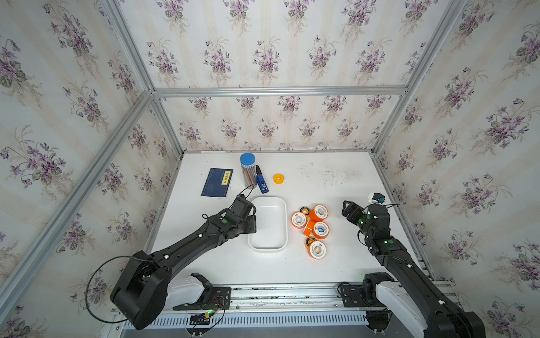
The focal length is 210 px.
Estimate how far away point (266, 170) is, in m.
1.143
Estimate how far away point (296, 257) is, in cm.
84.4
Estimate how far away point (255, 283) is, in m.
0.786
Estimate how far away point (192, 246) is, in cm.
50.2
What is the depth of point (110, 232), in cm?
74.1
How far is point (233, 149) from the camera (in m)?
1.255
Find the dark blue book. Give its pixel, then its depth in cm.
(218, 180), 108.7 cm
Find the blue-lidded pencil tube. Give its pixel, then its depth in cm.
(248, 160), 93.6 cm
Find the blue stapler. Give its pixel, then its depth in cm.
(262, 185), 103.0 cm
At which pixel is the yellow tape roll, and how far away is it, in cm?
(278, 178), 110.0 cm
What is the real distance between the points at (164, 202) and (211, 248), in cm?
63.8
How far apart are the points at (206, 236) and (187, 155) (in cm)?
82.7
